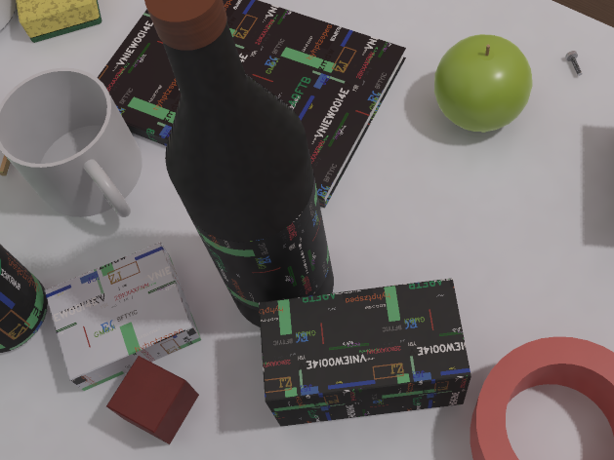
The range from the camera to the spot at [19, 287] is 544 millimeters.
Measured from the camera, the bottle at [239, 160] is 380 millimeters away.
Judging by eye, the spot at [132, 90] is 660 millimeters from the camera.
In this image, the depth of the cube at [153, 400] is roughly 512 millimeters.
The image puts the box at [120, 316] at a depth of 552 millimeters.
